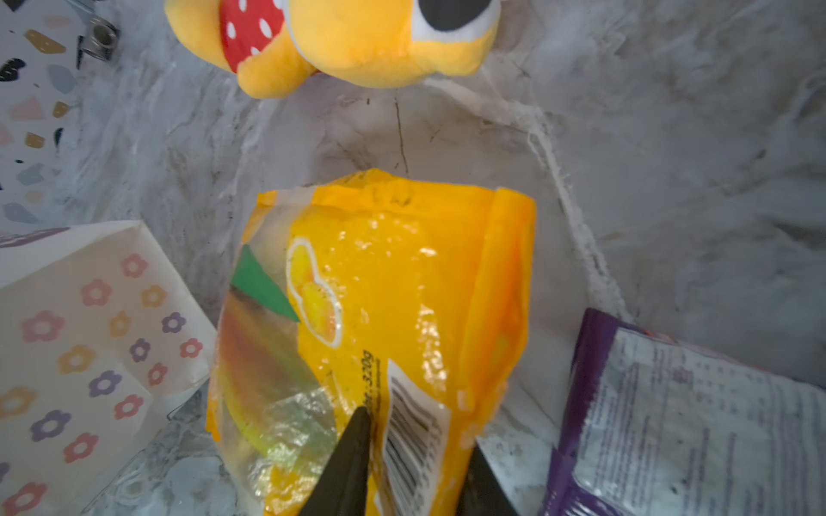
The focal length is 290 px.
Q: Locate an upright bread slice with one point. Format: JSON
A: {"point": null}
